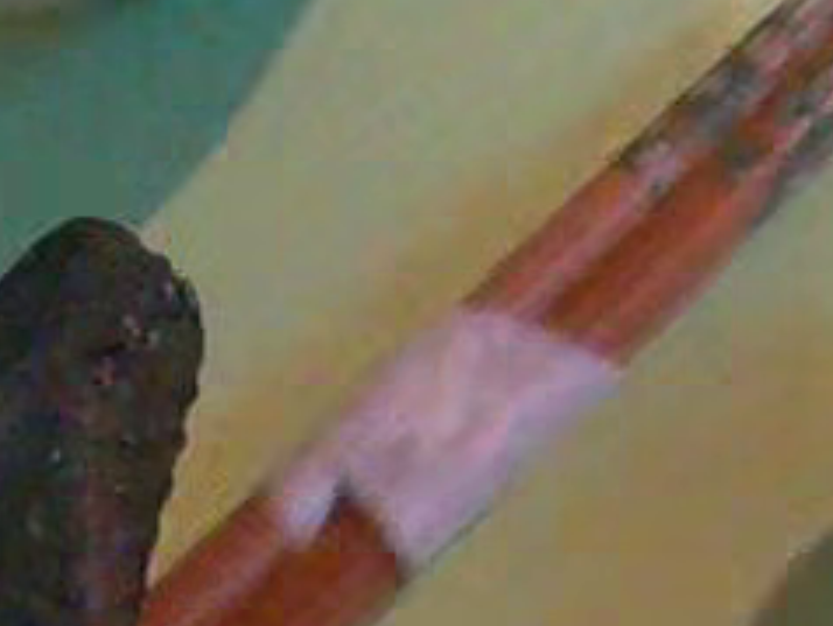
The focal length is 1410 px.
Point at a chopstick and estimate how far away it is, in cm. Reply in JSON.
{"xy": [302, 568], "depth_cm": 10.5}
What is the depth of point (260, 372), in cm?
12.6
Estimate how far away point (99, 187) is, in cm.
13.3
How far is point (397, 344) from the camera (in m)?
0.126
